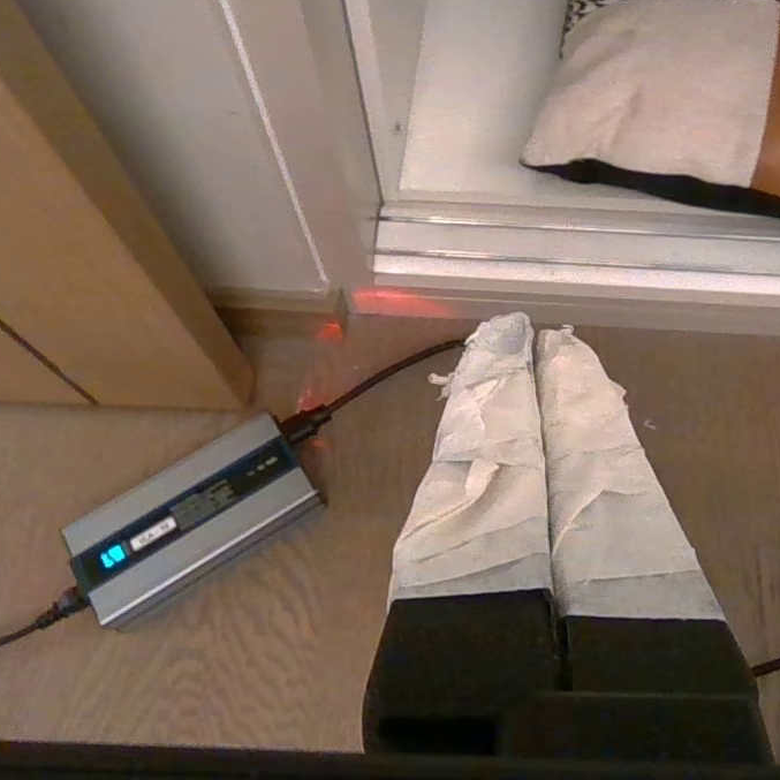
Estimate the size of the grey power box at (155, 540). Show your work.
True size: about 21.2 cm
Opposite edges: (78, 586), (296, 459)
Size in pixels = sqrt((296 - 78)^2 + (586 - 459)^2) = 252 px
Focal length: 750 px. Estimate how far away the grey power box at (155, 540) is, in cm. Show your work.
Depth = focal length * true size / size in pixels = 750 * 21.2 / 252 = 63.1 cm
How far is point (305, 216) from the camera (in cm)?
65.1
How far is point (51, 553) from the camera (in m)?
0.708
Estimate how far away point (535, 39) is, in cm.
87.1
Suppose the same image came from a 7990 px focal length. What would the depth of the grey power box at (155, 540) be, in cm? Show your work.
Depth = focal length * true size / size in pixels = 7990 * 21.2 / 252 = 672.2 cm
